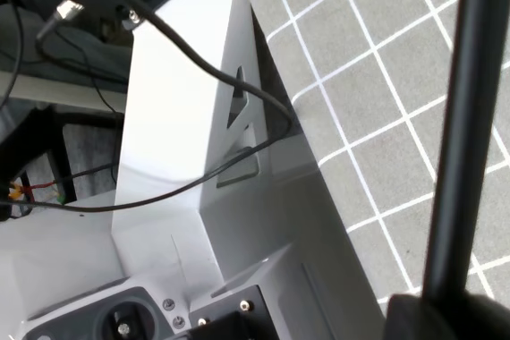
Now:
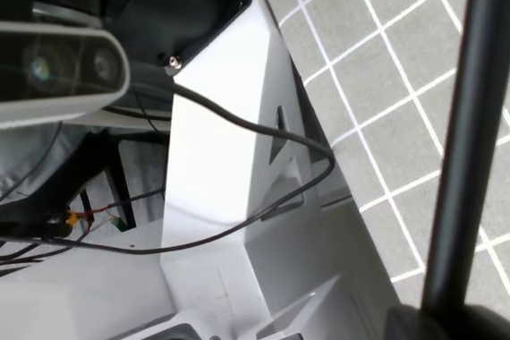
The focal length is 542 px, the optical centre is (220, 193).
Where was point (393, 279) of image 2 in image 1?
[348, 229]
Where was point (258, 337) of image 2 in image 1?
[213, 296]
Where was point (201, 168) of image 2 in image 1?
[159, 130]
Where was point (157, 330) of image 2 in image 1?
[109, 293]
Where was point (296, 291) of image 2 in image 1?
[249, 259]
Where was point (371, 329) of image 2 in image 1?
[319, 297]
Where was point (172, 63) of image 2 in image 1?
[131, 17]
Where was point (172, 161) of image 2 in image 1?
[128, 122]
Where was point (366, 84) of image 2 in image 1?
[328, 38]
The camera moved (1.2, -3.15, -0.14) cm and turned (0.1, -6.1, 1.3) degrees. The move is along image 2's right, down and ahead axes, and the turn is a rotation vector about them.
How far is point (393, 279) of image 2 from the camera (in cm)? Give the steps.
Same point in image 1: (348, 229)
Lens distortion: small
Corrected for the turn = (348, 229) rotated by (-0.1, 6.1, -1.3) degrees = (412, 227)
Disparity in y = 227 - 279 = -52 px
Pixels from centre = 227 - 193 = 34 px
Depth = (focal length * move down - pixels from centre * move ahead) / disparity = (542 * (-3.15) - 34 * (-0.14)) / (-52) = (-1707.3 - (-4.76)) / (-52) = -1702.54 / (-52) = 32.7 cm
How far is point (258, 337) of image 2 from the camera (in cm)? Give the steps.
Same point in image 1: (213, 296)
Lens distortion: small
Corrected for the turn = (213, 296) rotated by (-0.1, 6.1, -1.3) degrees = (273, 297)
Disparity in y = 297 - 337 = -40 px
Pixels from centre = 297 - 193 = 104 px
Depth = (focal length * move down - pixels from centre * move ahead) / disparity = (542 * (-3.15) - 104 * (-0.14)) / (-40) = (-1707.3 - (-14.56)) / (-40) = -1692.74 / (-40) = 42.3 cm
